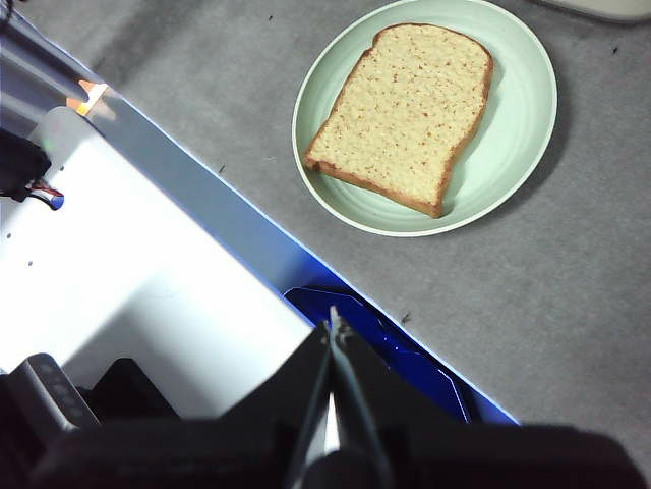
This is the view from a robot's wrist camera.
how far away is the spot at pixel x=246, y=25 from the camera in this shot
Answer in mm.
Around 454 mm.
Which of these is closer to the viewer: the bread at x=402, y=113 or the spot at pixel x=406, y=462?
The spot at pixel x=406, y=462 is closest.
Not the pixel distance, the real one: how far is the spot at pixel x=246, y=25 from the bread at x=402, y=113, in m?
Close to 0.205 m.
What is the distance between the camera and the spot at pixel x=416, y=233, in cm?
Approximately 32.5 cm.
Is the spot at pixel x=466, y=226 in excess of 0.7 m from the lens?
nope
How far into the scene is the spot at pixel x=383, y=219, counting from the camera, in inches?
Approximately 13.8 in.
